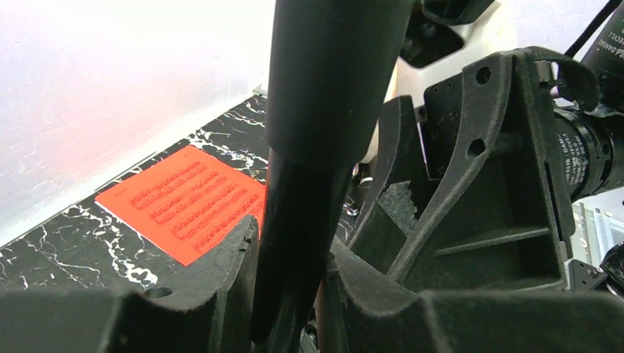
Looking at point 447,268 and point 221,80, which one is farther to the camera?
point 221,80

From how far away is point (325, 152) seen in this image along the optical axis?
7.7 centimetres

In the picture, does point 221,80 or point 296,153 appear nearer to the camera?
point 296,153

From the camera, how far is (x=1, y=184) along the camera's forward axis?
45.0 cm

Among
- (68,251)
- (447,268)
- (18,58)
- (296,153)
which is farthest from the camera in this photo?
(68,251)

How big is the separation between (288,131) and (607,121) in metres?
0.209

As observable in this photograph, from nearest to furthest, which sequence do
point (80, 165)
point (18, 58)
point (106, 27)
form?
point (18, 58), point (106, 27), point (80, 165)

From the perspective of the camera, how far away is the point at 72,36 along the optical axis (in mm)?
472

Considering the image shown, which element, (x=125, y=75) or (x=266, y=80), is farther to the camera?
(x=266, y=80)

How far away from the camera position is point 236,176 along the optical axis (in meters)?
0.654

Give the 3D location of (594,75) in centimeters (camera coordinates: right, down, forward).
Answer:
(13.5, -4.9, 18.1)

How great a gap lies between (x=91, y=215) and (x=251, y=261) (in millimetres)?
520

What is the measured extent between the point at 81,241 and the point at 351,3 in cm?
55.6

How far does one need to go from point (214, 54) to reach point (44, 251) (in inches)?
18.87

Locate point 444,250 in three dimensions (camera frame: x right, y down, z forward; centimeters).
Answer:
(5.2, 2.9, 14.6)

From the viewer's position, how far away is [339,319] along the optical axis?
70 millimetres

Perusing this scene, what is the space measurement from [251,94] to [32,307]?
91.8cm

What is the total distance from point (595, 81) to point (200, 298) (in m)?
0.209

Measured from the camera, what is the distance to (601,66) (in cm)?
19.7

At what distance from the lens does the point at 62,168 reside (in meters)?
0.521

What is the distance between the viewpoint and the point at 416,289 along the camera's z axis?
0.140 meters

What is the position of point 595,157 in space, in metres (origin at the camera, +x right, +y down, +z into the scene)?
(0.145, -0.010, 0.193)

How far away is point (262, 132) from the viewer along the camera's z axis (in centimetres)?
78.1
